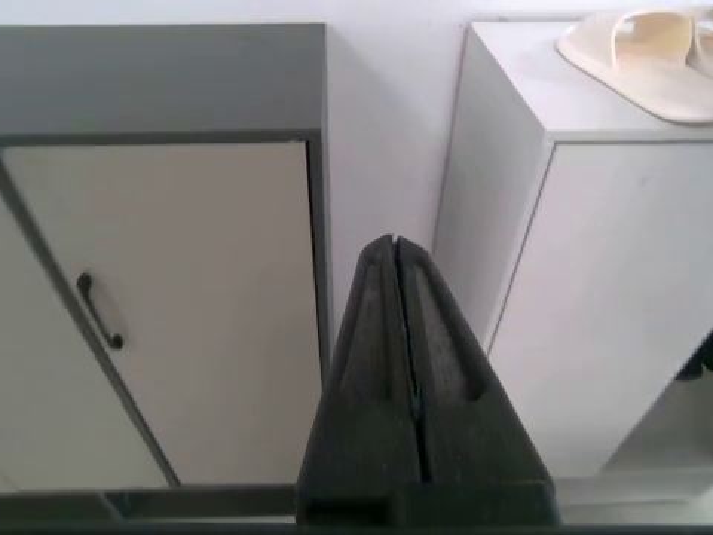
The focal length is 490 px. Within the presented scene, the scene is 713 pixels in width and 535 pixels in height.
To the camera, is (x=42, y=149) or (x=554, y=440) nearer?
(x=42, y=149)

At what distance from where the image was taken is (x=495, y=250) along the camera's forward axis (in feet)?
1.644

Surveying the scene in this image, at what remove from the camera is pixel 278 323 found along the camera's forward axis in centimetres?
51.0

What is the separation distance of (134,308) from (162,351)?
7.2 centimetres

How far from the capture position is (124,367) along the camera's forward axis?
565 mm

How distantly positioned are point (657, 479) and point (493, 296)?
69.2 centimetres

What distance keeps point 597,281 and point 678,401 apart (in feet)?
2.093

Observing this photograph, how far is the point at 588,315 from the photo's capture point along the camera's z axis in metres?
0.519

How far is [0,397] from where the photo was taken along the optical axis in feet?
1.984

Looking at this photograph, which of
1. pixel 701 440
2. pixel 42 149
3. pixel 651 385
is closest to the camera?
pixel 42 149

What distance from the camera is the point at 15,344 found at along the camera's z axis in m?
0.531

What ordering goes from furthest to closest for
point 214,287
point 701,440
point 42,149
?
point 701,440
point 214,287
point 42,149

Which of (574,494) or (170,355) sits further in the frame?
(574,494)

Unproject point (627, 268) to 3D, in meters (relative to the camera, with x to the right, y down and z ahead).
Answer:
(0.259, 0.001, 0.470)

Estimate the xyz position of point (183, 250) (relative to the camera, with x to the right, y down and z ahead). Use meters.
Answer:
(-0.158, -0.015, 0.442)

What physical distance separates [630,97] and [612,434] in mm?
526

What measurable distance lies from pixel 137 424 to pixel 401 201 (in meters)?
0.495

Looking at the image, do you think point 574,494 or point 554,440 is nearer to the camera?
point 554,440

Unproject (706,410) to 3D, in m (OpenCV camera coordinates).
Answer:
(0.640, 0.263, 0.892)

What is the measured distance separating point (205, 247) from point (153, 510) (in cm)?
68.8

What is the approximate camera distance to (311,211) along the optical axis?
1.363 feet

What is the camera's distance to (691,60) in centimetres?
47.9

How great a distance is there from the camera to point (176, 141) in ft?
1.219
